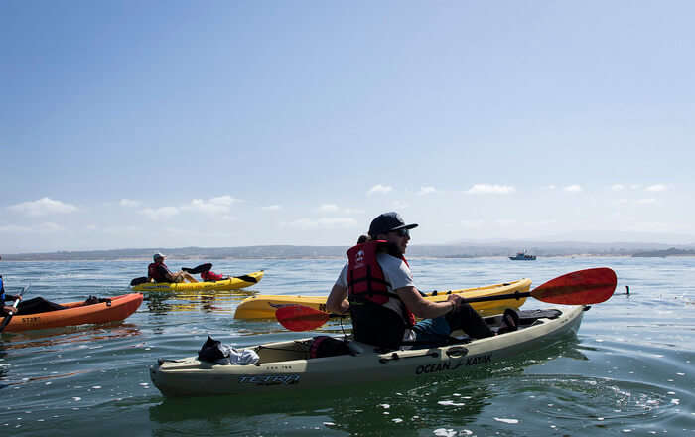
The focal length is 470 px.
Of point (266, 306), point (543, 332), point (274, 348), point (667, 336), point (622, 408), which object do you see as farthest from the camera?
point (266, 306)

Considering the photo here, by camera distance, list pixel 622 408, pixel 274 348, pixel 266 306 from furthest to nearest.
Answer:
pixel 266 306
pixel 274 348
pixel 622 408

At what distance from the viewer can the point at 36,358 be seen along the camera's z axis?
7016 millimetres

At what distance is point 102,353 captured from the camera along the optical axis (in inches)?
285

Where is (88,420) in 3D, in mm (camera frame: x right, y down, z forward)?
(-2341, 1829, 4227)

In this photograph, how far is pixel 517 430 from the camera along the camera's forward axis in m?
3.96

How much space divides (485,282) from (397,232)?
22.0 meters

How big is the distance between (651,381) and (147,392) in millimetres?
5664

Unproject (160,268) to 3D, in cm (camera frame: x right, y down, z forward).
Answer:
(-656, 176, 1638)

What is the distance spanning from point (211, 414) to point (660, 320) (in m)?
10.1

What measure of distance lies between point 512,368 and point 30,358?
6.95m

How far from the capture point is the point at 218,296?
16.8 meters

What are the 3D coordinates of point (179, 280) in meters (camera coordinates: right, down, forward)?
(-6.09, 2.24, 16.89)

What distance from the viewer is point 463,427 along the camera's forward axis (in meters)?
4.03

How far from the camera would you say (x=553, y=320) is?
7.06 metres

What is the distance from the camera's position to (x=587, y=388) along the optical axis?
5043 millimetres

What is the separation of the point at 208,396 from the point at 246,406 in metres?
0.40

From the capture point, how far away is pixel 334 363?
15.9 ft

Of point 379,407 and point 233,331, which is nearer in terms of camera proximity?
point 379,407

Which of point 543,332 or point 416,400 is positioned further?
point 543,332

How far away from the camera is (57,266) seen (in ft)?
198

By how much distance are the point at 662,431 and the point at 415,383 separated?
222cm

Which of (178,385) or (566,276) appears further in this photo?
(566,276)
